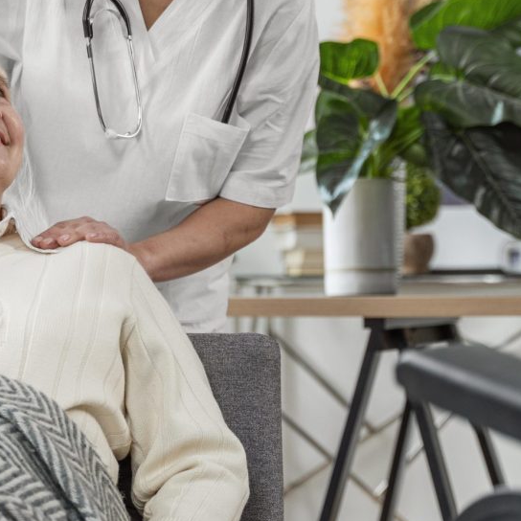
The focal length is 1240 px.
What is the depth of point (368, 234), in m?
2.633
